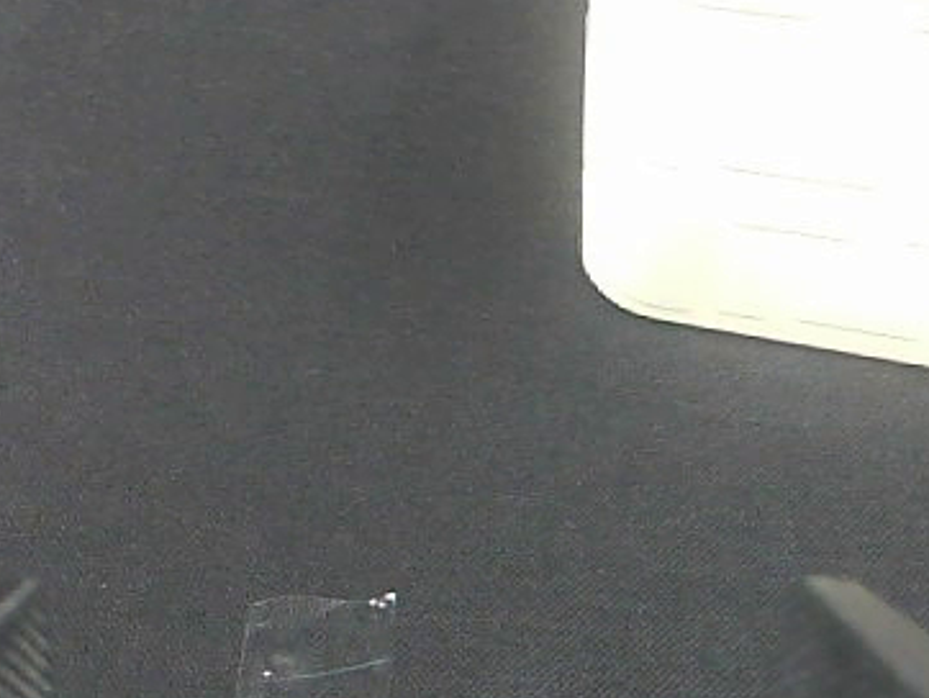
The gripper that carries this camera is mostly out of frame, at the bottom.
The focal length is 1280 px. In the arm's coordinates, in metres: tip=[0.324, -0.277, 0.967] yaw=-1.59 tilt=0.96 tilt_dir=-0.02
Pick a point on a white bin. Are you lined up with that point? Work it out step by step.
White bin: at (912, 103)
Where the gripper would land, going straight down: below the picture
Error right in the picture ≈ 0.137 m
Error up in the picture ≈ 0.200 m
Picture right, in the arm's axes = (cos(yaw), sin(yaw)) = (cos(-1.59), sin(-1.59)) = (-0.019, -1.000)
Picture up, in the arm's axes = (-sin(yaw), cos(yaw)) = (1.000, -0.019)
Move = error right × picture right + error up × picture up = 0.137 × (-0.019, -1.000) + 0.200 × (1.000, -0.019) = (0.197, -0.141) m
Goal = tip + move = (0.324, -0.277) + (0.197, -0.141) = (0.521, -0.418) m
Length of the move = √(0.197² + (-0.141)²) = 0.242 m
Lined up (within 0.02 m)? 0.242 ≥ 0.02, so no
